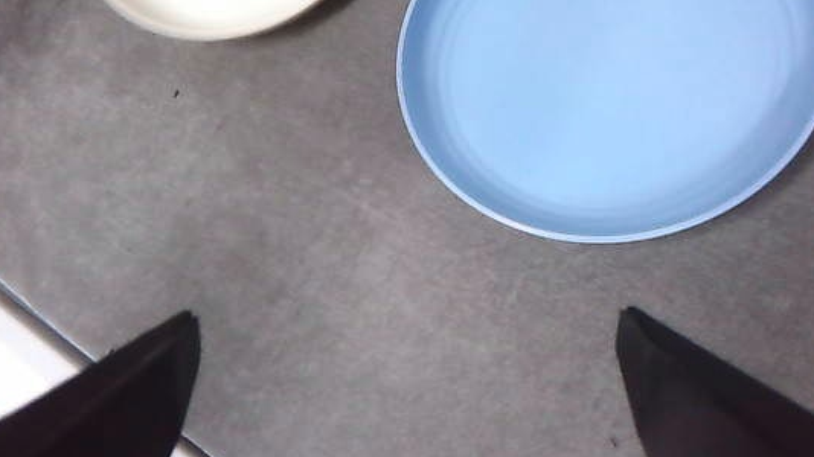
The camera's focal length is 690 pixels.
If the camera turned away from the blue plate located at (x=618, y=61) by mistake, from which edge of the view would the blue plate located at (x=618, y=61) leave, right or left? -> right
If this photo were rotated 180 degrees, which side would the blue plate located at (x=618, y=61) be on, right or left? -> left
